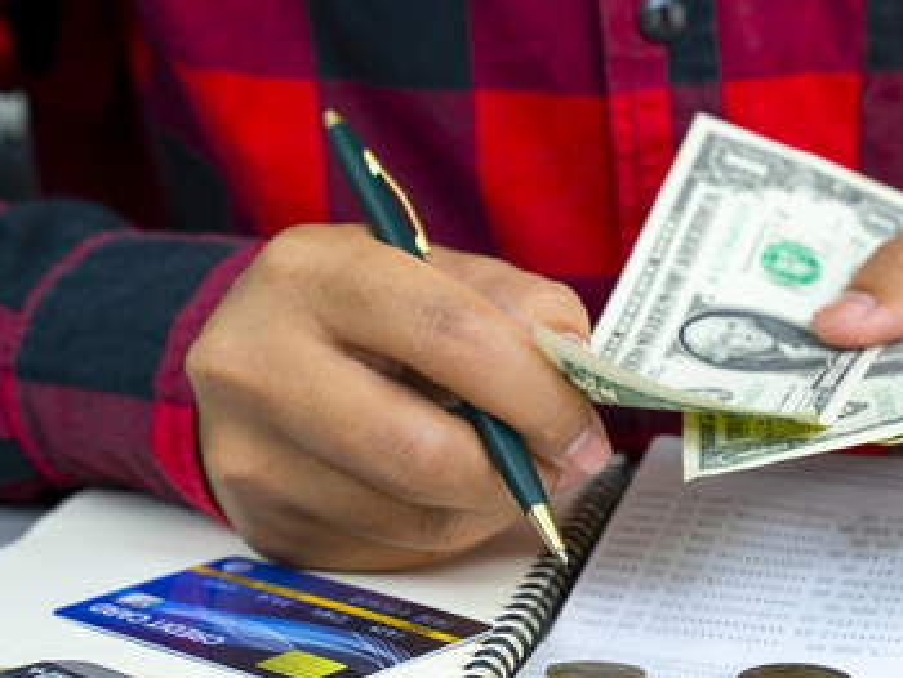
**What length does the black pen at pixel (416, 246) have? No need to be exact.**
13 cm

